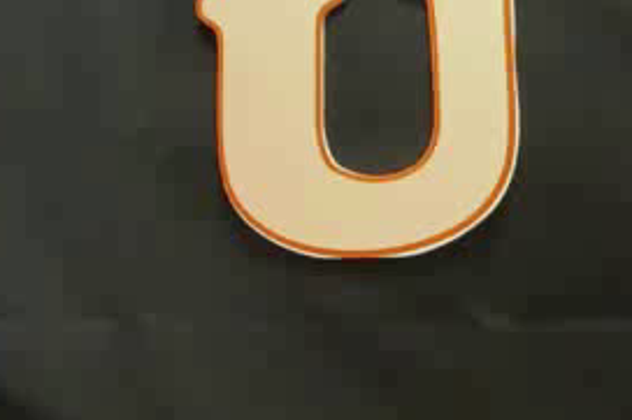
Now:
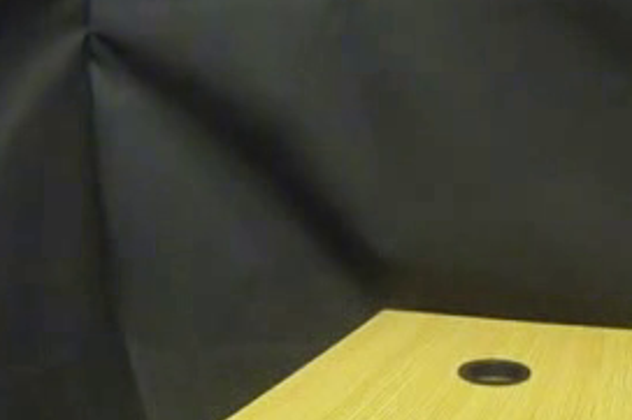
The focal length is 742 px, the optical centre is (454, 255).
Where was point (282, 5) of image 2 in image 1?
[71, 328]
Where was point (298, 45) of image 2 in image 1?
[87, 365]
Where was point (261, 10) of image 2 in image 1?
[53, 331]
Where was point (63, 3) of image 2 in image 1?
out of view
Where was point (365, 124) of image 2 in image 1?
out of view
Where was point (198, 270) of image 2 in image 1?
out of view
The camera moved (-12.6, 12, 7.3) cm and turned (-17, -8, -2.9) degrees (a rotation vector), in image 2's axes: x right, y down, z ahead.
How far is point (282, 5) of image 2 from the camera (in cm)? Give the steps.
In image 1: (71, 328)
Lens distortion: too large to triangulate
Depth by eye ≈ 63.5 cm
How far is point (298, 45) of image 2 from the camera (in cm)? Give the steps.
In image 1: (87, 365)
Lens distortion: too large to triangulate
Depth by eye ≈ 64.5 cm
